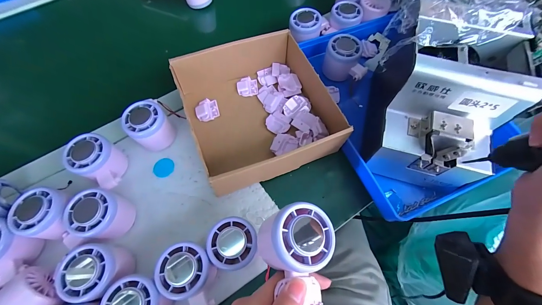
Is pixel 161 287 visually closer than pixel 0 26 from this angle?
Yes

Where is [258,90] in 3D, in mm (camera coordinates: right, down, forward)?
(-21, -105, 410)

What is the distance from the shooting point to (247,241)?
0.859 feet

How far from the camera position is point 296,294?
0.186 m

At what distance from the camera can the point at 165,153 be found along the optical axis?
1.179ft

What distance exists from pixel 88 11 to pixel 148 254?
1.108 m

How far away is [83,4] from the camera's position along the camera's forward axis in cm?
91.7

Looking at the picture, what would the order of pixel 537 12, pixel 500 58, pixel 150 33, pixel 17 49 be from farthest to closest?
pixel 150 33, pixel 17 49, pixel 537 12, pixel 500 58

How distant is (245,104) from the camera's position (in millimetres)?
399

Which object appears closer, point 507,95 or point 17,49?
point 507,95

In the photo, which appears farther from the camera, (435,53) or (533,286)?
(435,53)

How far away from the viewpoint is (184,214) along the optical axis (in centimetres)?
32.8

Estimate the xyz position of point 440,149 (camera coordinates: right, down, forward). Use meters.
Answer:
(0.192, -0.004, 0.272)

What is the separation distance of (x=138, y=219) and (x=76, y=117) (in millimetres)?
1043

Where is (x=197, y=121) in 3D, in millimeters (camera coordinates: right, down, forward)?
(-115, -49, 376)

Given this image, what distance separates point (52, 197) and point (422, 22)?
1.538 ft

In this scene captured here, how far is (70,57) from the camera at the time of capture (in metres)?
0.942

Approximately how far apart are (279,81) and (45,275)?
395 millimetres

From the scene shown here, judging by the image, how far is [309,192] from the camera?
356 mm

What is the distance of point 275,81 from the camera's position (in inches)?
16.46

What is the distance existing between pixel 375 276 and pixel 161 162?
420mm

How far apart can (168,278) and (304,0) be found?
654 millimetres

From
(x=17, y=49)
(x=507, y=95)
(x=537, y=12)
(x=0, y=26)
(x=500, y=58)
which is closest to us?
(x=507, y=95)
